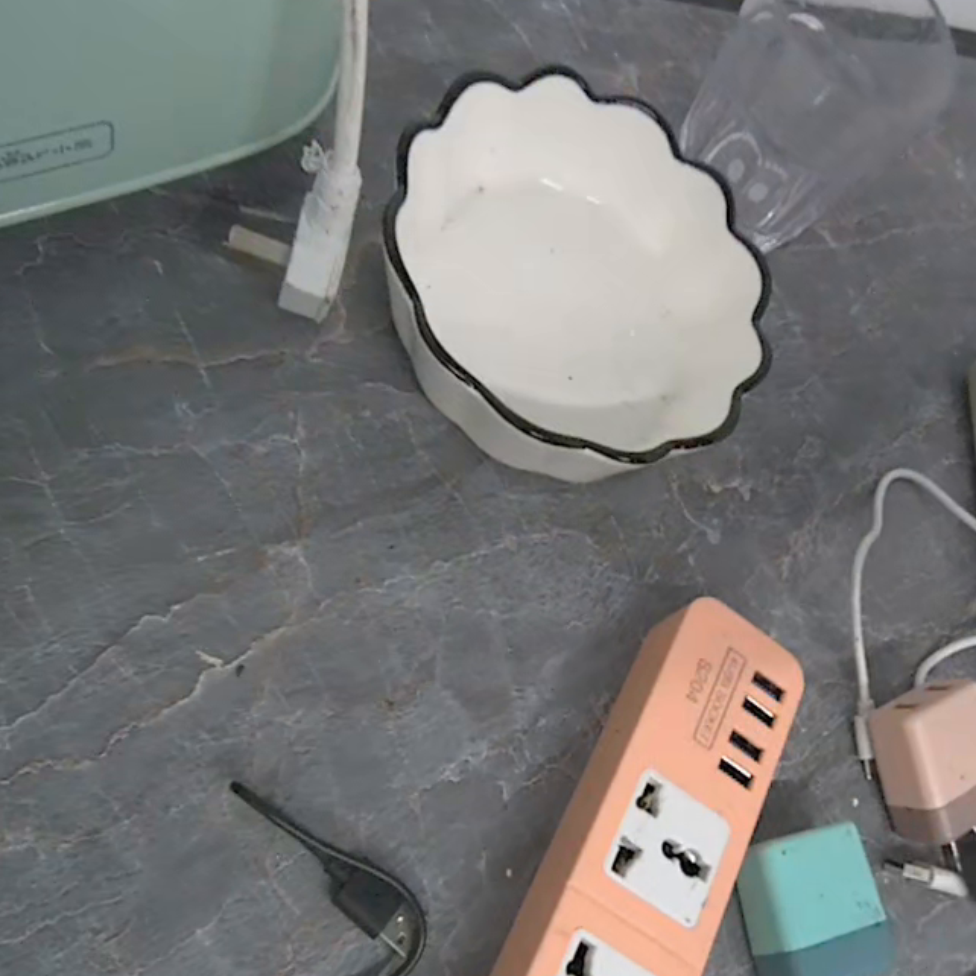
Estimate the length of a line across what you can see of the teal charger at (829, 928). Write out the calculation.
Actual size ≈ 4.5 cm
Opposite edges: (751, 951), (884, 913)
Size in pixels = √((884 − 751)² + (951 − 913)²) = 138 px
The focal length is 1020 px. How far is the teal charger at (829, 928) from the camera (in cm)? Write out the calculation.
Depth = focal length × actual size / size in pixels = 1020 × 4.5 / 138 = 33.3 cm
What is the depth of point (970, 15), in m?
0.59
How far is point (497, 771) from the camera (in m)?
0.32
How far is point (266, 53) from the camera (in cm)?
29.4
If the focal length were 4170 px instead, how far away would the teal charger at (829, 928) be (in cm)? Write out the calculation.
Depth = focal length × actual size / size in pixels = 4170 × 4.5 / 138 = 136.0 cm
